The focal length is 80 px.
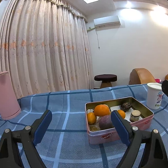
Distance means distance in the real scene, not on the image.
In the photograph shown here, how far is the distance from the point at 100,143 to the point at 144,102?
0.303 metres

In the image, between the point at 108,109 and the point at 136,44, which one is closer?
the point at 108,109

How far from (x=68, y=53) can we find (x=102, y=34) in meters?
1.402

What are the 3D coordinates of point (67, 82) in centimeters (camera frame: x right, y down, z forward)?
(-31.4, -3.3, 161.1)

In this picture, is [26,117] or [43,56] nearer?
[26,117]

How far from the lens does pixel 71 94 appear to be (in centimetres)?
38.7

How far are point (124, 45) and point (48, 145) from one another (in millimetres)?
2633

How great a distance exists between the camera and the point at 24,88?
2.906 feet

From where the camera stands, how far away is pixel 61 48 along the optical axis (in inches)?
56.30

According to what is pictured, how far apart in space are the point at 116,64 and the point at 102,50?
613 millimetres

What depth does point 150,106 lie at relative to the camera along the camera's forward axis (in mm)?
260

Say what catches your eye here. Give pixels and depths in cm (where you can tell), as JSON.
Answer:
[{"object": "blue checked tabletop", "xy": [66, 103], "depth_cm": 36.0}, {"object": "pink canister", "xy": [5, 95]}]

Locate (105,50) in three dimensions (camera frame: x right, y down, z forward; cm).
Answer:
(67.8, -104.4, 235.8)

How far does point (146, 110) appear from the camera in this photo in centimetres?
19.7

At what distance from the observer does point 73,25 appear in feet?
5.846

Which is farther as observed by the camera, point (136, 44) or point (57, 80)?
point (136, 44)

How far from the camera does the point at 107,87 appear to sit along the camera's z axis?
82.73 inches

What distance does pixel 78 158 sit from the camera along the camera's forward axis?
0.122 m
